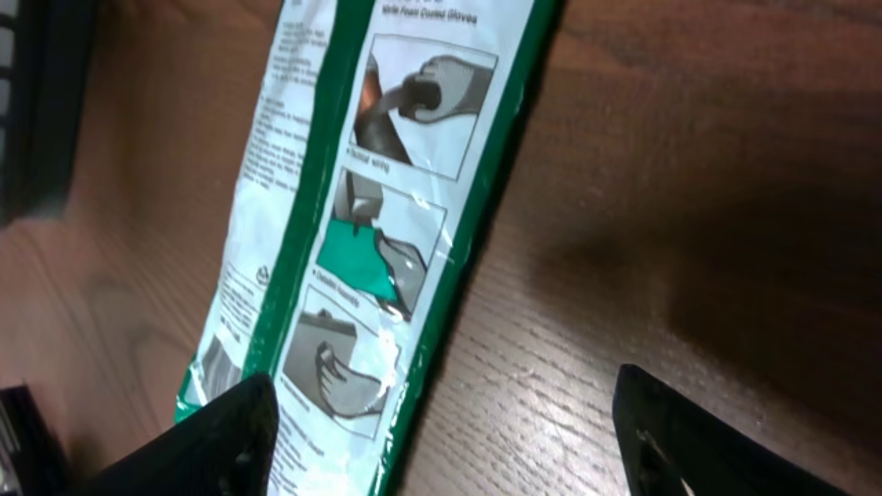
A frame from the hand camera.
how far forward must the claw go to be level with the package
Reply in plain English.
About 3.4 inches, forward only.
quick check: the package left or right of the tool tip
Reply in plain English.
Left, I think.
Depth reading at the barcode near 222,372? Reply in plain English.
Close to 8.2 inches.
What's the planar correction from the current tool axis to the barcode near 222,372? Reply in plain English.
You'd move 4.0 inches to the left and 2.7 inches down.
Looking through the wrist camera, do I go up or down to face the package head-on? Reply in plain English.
The gripper should go up.
